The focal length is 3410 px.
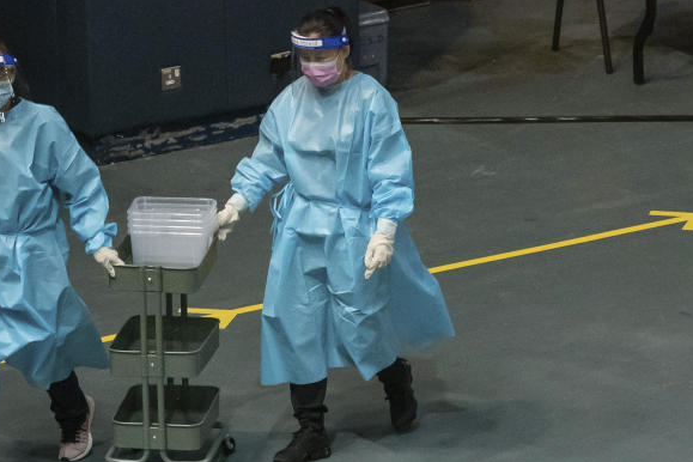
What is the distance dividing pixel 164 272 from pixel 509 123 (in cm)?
749

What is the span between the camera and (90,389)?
43.0ft

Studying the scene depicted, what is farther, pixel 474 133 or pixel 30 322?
pixel 474 133

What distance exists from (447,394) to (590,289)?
1737mm

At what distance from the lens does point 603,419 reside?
12383 millimetres

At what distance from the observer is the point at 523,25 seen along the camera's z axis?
864 inches

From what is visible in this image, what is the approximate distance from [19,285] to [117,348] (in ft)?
1.53

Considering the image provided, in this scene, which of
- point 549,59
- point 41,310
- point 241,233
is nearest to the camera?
point 41,310

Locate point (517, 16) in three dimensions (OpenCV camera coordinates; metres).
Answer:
(1.12, -1.41, 22.37)

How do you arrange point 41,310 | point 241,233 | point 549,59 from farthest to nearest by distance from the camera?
1. point 549,59
2. point 241,233
3. point 41,310

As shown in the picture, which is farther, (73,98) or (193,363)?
(73,98)

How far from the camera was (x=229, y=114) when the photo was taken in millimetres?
18292

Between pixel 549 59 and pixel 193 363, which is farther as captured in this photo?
pixel 549 59

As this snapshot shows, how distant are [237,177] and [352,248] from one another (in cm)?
63

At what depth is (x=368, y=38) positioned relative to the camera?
63.4 ft

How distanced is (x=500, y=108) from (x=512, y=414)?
663 centimetres

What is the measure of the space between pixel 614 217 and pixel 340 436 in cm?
389

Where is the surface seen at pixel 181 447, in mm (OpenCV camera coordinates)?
(-560, 732, 11581)

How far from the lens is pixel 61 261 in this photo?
1149 cm

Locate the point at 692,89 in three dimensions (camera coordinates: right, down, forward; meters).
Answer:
(1.96, -0.81, 19.36)

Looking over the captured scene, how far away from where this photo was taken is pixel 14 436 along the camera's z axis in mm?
12513

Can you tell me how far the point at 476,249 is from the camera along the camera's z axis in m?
15.4

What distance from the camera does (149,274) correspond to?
11254 millimetres
